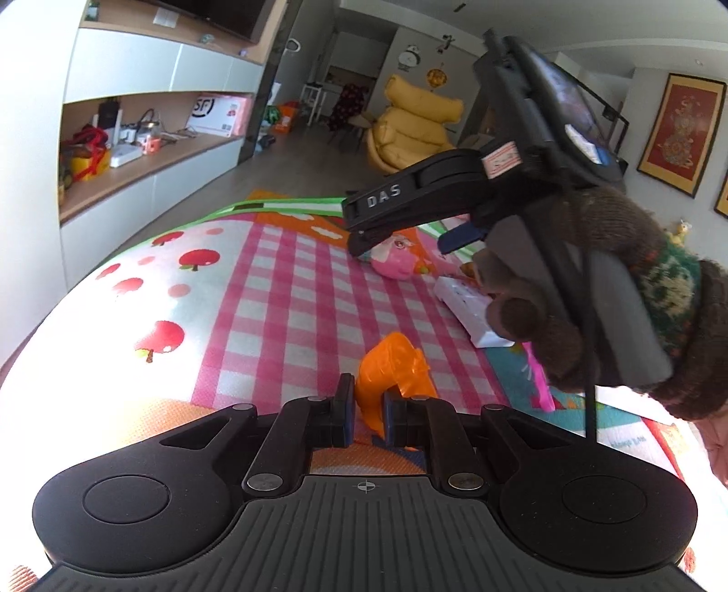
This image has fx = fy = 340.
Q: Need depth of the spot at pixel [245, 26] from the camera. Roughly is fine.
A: Relative to the camera, the spot at pixel [245, 26] sits at a depth of 140 cm.
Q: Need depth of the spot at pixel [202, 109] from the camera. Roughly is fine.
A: Relative to the camera, the spot at pixel [202, 109] sits at a depth of 169 cm.
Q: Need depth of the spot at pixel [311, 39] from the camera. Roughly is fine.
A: Relative to the camera, the spot at pixel [311, 39] sits at a depth of 369 cm.
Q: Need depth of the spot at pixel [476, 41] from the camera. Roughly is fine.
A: Relative to the camera, the spot at pixel [476, 41] sits at a depth of 412 cm.
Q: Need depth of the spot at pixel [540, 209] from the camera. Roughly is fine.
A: Relative to the camera, the spot at pixel [540, 209] sits at a depth of 13 cm.
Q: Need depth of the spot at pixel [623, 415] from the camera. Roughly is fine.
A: Relative to the camera, the spot at pixel [623, 415] sits at a depth of 24 cm.
